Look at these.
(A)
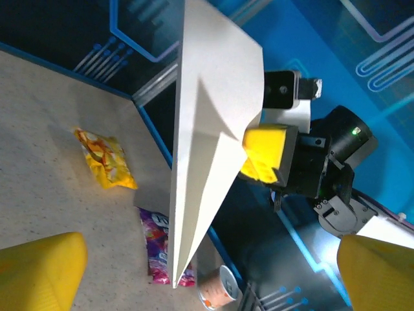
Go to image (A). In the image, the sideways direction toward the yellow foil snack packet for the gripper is left.
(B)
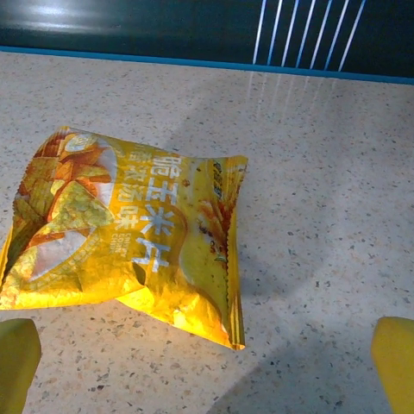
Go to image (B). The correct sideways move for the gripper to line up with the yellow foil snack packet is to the left.
